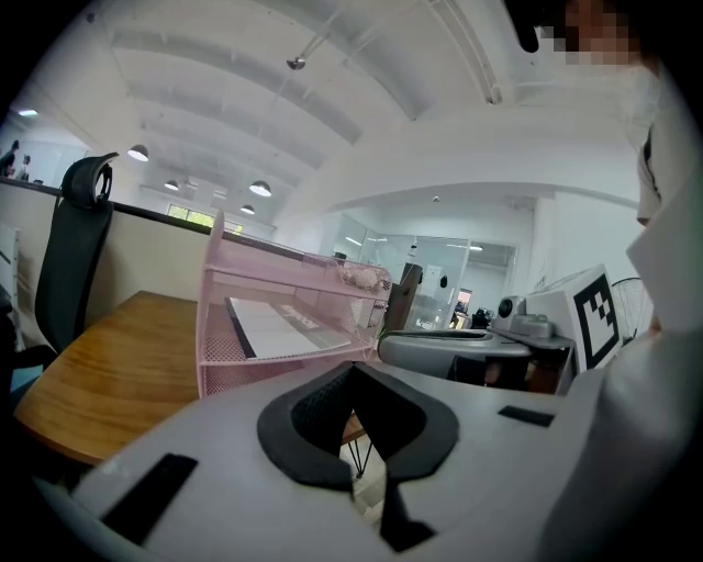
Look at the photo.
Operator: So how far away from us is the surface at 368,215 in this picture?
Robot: Roughly 150.7 in.
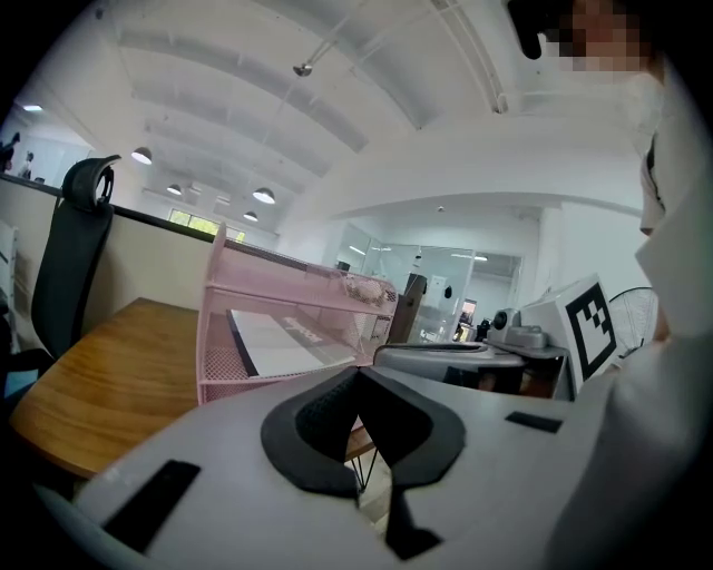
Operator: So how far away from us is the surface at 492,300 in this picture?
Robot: Roughly 135.8 in.
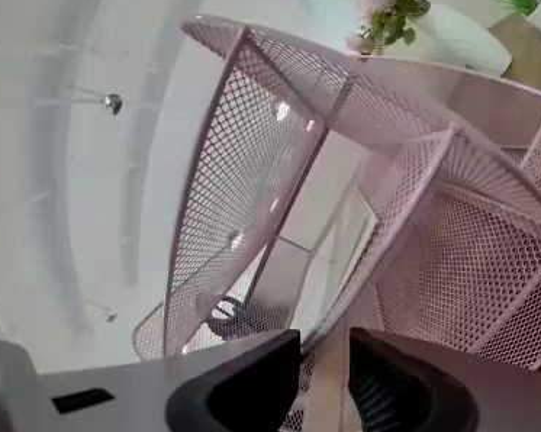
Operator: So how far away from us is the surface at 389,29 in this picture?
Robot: Roughly 10.6 in.
